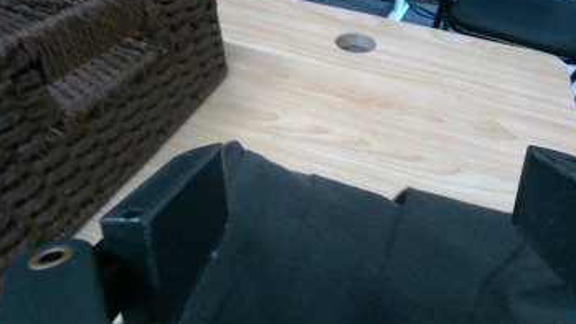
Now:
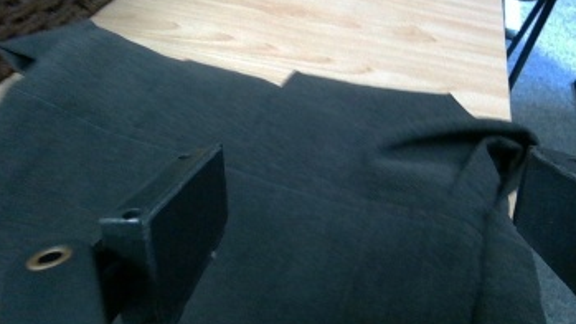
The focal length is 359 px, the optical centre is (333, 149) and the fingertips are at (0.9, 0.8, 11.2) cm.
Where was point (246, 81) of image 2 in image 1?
[368, 199]
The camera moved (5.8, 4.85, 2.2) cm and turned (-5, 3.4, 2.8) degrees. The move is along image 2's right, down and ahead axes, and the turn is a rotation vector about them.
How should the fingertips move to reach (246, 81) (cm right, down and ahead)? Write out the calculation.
Same point in image 1: (368, 199)
Lens distortion: small
Without the rotation = (368, 199) rotated by (5, -3.4, -2.8) degrees = (348, 166)
Parallax in x = 348 - 246 = 102 px
Pixels from centre = 348 - 333 = 15 px
Depth = (focal length * move right - pixels from centre * move ahead) / parallax = (359 * 5.8 - 15 * 2.2) / 102 = (2082.2 - 33) / 102 = 2049.2 / 102 = 20.1 cm
Right of the camera = (x - centre x) * depth / focal length = (246 - 333) * 20.1 / 359 = -4.9 cm
Down from the camera = (y - centre y) * depth / focal length = (81 - 149) * 20.1 / 359 = -3.8 cm
Offset = (right, down, depth) - fingertips = (-4.9, -3.8, 20.1) - (0.9, 0.8, 11.2) = (-5.8, -4.6, 8.9) cm
If I closed now, would that point be between the fingertips? no
